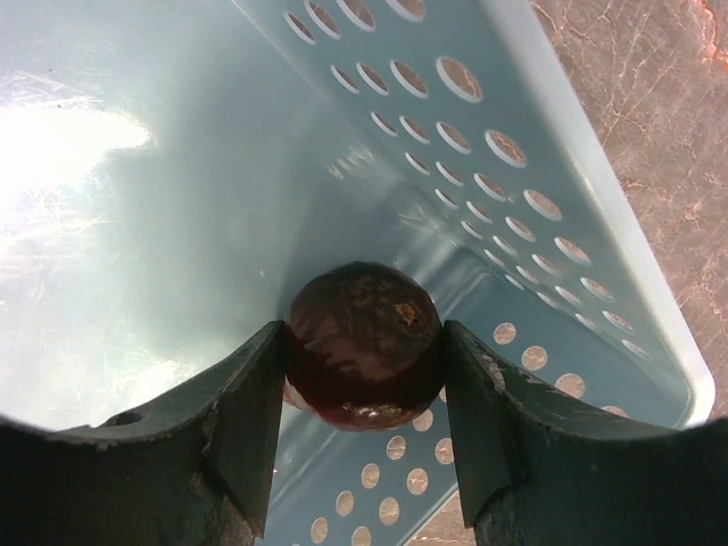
Prompt: How far is point (446, 282) beyond the basket @ (592, 262) as seen from the camera?
Response: By about 3.1 in.

Prompt: Which object has the greater depth, point (402, 473) or the dark purple fruit @ (362, 334)?
Response: Point (402, 473) is farther.

Prompt: What distance is point (584, 121) from the camera at?
Response: That's 2.5 in.

Prompt: Between point (234, 323) and point (212, 68), which is further from where the shot was taken?
Response: That would be point (234, 323).

Prompt: Any idea how far the basket @ (592, 262) is from the dark purple fruit @ (362, 334)?
Response: ~2.4 in

Prompt: How far from the camera would you say point (76, 93) is?
Response: Point (76, 93) sits about 4.0 in away.

Prompt: So how far away from us is point (55, 182) in this picture?
Response: I'd estimate 4.3 in.

Prompt: How much distance lies between point (55, 182) and point (402, 473), point to point?
Response: It comes to 5.5 in.

